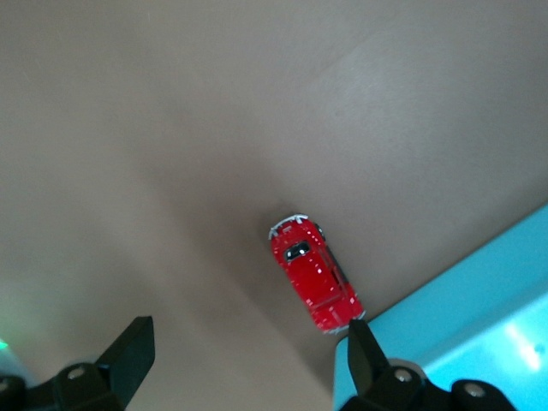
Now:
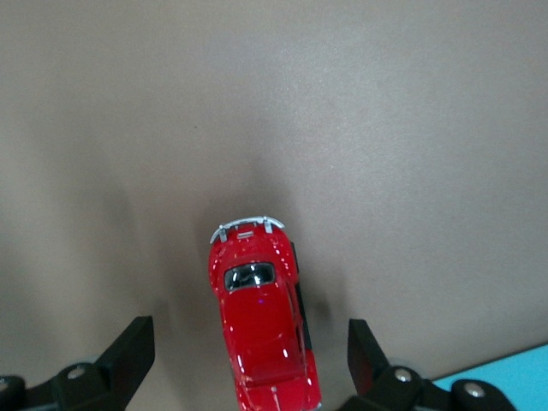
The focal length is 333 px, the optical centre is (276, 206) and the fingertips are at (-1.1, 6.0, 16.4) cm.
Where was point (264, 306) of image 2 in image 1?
[310, 265]
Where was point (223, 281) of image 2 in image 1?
[283, 258]
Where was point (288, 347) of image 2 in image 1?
[331, 284]
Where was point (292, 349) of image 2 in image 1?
[333, 285]
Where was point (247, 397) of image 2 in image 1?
[317, 316]
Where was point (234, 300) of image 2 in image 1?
[293, 266]
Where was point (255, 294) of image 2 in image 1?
[303, 260]
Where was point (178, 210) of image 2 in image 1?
[245, 226]
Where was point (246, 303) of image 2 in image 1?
[300, 266]
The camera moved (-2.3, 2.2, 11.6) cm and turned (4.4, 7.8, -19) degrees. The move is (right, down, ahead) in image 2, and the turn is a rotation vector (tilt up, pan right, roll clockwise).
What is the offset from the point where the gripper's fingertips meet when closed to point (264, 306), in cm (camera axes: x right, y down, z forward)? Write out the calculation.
In image 1: (310, 265)
Lens distortion: small, but there's too little parallax to triangulate reliably
Depth ≈ 15.2 cm
Right of the camera = (x − centre x) × depth / focal length = (264 − 276) × 15.2 / 333 = -0.5 cm
Down from the camera = (y − centre y) × depth / focal length = (306 − 206) × 15.2 / 333 = 4.6 cm
From the fingertips = (right, down, depth) − fingertips = (-0.5, 4.6, 15.2) − (-1.1, 6.0, 16.4) = (0.6, -1.4, -1.2) cm
Between the fingers? maybe
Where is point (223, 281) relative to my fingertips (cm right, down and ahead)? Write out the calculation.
In image 1: (283, 258)
Lens distortion: small
Without the rotation = (283, 258) rotated by (-4.4, -7.8, 19) degrees = (216, 277)
Parallax in x = 216 − 223 = -7 px, too small to triangulate
Depth ≈ 15.6 cm
Right of the camera = (x − centre x) × depth / focal length = (223 − 276) × 15.6 / 333 = -2.5 cm
Down from the camera = (y − centre y) × depth / focal length = (281 − 206) × 15.6 / 333 = 3.5 cm
From the fingertips = (right, down, depth) − fingertips = (-2.5, 3.5, 15.6) − (-1.1, 6.0, 16.4) = (-1.4, -2.5, -0.8) cm
Between the fingers? no
